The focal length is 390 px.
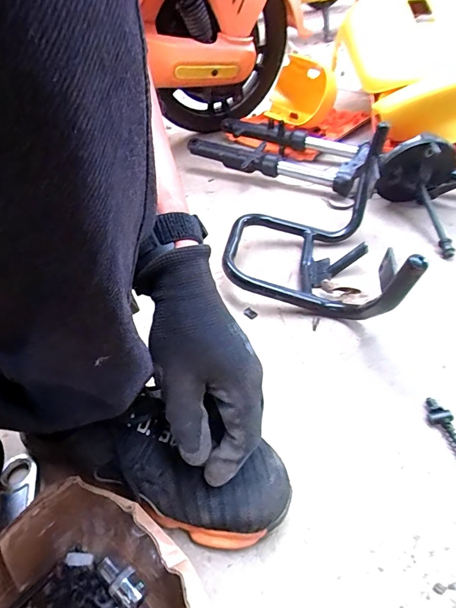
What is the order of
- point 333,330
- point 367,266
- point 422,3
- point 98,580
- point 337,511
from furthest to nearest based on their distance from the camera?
point 422,3 → point 367,266 → point 333,330 → point 337,511 → point 98,580

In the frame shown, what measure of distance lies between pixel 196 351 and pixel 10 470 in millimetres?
258

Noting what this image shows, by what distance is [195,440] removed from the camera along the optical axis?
26.5cm

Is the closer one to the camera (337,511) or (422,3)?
(337,511)

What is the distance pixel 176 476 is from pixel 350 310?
289 mm

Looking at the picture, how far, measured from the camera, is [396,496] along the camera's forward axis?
13.44 inches

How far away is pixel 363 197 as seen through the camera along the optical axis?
0.610 metres

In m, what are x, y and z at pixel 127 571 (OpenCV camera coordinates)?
(-0.074, 0.198, 0.288)

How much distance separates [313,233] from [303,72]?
62.2 centimetres

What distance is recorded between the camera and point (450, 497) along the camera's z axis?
337 millimetres

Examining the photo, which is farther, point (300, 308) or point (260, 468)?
point (300, 308)

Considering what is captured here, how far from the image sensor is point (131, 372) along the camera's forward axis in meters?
0.219

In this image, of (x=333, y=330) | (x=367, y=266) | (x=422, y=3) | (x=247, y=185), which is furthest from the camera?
(x=422, y=3)

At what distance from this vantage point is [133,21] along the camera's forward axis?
4.23 inches

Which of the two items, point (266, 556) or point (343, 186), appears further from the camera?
point (343, 186)

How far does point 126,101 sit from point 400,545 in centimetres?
36.2

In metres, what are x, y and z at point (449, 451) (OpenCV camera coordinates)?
(0.209, 0.139, 0.368)

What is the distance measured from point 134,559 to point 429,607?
8.62 inches

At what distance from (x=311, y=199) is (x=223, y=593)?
0.630 metres

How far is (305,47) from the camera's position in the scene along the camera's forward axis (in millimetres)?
1931

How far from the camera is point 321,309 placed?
508 millimetres

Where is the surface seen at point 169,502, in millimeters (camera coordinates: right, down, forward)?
(-46, 155, 303)

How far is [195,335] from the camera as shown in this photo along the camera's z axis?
0.260 meters
